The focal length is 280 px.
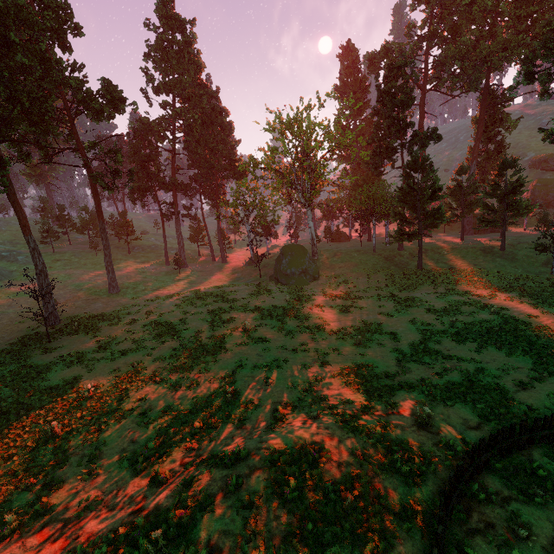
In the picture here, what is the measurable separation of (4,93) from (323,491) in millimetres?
37186

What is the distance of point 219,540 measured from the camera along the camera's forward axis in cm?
686

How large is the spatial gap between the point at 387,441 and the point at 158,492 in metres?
8.01

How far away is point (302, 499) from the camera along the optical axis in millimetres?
7871

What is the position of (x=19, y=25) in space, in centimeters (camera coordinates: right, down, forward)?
(-2677, -2614, 2880)

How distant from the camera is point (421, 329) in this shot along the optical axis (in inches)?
845

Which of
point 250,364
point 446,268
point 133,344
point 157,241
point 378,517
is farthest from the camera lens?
point 157,241

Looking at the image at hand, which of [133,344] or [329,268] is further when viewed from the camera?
[329,268]

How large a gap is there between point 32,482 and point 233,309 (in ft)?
62.1

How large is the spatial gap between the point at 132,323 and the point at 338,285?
23.2 metres

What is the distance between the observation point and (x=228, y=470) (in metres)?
9.05

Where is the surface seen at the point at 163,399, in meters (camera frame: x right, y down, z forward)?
(-6.16, 6.63, 14.98)

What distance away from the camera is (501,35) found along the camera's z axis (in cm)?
3988

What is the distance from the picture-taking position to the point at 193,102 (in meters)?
44.4

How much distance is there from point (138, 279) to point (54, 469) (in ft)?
113

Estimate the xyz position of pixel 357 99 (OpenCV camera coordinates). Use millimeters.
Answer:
(16874, -37305, 58375)

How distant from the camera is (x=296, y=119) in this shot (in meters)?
37.1

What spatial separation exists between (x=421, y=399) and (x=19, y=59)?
128 feet

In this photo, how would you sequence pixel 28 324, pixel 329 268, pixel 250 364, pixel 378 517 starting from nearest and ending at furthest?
pixel 378 517, pixel 250 364, pixel 28 324, pixel 329 268

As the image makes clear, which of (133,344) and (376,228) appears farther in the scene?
(376,228)

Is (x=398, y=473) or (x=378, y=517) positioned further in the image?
(x=398, y=473)

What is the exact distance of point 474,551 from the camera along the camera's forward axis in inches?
276

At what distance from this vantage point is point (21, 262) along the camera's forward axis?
154 ft
